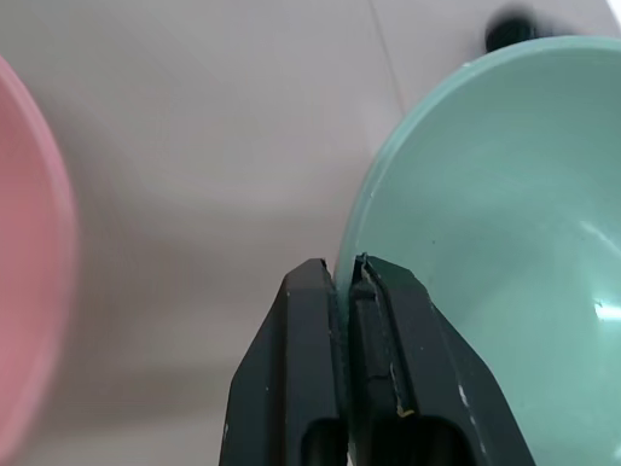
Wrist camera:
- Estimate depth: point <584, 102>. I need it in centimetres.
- approximately 11.4 cm
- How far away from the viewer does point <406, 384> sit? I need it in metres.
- approximately 0.063 m
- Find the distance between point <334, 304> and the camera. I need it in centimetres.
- approximately 7.5 cm
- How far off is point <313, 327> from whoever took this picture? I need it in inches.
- approximately 2.7 in
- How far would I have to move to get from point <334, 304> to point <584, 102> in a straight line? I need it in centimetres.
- approximately 8.5 cm
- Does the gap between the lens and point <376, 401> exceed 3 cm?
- yep
